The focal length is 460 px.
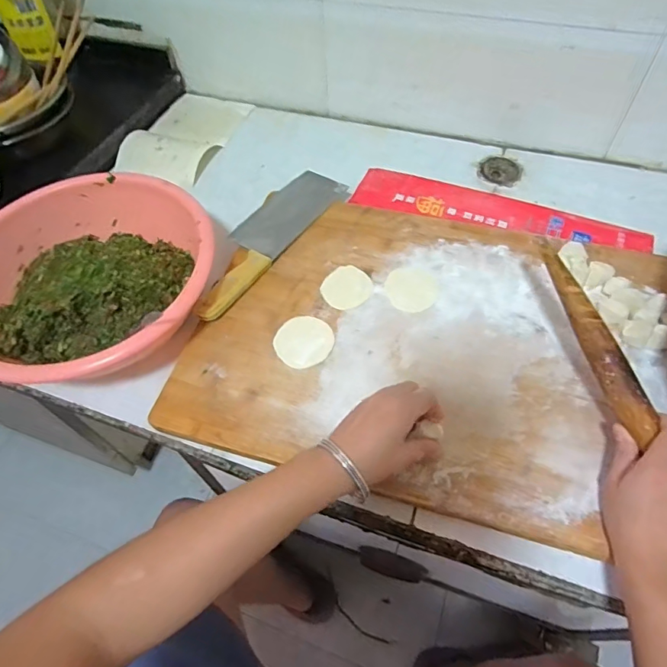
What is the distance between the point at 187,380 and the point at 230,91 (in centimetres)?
57.7

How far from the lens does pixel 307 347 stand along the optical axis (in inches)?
20.24

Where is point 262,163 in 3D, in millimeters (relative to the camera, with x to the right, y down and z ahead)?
(-112, -269, 737)

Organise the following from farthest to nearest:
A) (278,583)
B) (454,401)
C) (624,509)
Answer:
(278,583) > (454,401) > (624,509)

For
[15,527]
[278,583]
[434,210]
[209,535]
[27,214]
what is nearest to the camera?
[209,535]

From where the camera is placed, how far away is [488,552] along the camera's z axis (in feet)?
1.408

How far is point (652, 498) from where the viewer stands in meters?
0.366

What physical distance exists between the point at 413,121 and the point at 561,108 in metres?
0.223

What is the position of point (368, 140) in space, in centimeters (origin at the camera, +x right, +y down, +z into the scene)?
(5.6, -31.2, 74.9)

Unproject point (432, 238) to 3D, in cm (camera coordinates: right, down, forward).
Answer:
(12.8, -12.3, 60.0)

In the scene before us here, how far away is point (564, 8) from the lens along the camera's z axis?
24.25 inches

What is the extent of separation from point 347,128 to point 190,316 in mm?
431

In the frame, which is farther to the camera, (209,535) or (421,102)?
(421,102)

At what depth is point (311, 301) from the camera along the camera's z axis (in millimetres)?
556

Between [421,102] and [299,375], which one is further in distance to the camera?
[421,102]

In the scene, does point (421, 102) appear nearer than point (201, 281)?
No

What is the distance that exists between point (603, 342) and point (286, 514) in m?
0.320

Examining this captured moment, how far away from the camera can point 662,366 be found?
490mm

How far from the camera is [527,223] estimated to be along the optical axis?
64.4 cm

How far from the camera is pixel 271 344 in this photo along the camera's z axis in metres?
0.524

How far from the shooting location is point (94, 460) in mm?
1269

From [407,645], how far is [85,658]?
865 millimetres

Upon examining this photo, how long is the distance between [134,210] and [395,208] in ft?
1.168
